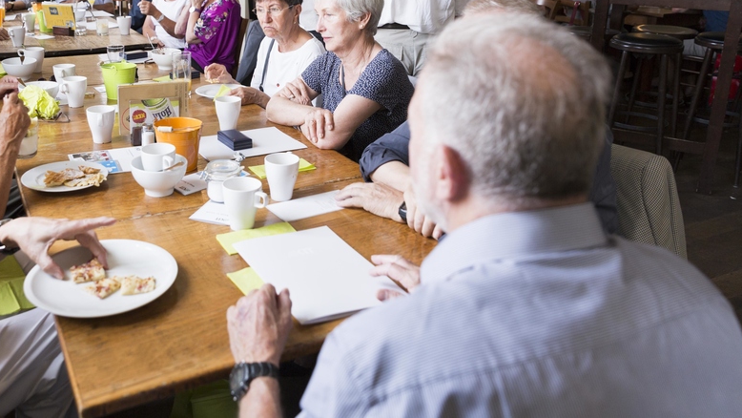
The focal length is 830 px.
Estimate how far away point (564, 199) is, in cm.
115.7
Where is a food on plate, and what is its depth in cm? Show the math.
Location: (73, 177)
Edge pixels: (41, 179), (105, 174)
Size in pixels = √((105 - 41)² + (179 - 174)²) = 64 px
True size ≈ 15.2 cm
Depth = focal length · true size / size in pixels = 830 · 15.2 / 64 = 197.1 cm
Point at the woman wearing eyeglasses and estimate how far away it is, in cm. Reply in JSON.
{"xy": [276, 40], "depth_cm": 317.6}
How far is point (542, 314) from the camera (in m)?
1.101
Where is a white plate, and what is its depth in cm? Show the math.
Location: (116, 266)
Edge pixels: (27, 296), (177, 264)
Size in pixels = √((177 - 27)² + (296 - 264)²) = 153 px
True size ≈ 28.3 cm
Depth = focal length · true size / size in pixels = 830 · 28.3 / 153 = 153.5 cm
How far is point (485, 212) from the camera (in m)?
1.169
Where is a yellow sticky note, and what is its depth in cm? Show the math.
Location: (252, 235)
Edge pixels: (219, 243), (293, 226)
Size in pixels = √((293 - 219)² + (243 - 226)²) = 76 px
True size ≈ 15.5 cm
Depth = focal length · true size / size in pixels = 830 · 15.5 / 76 = 169.3 cm
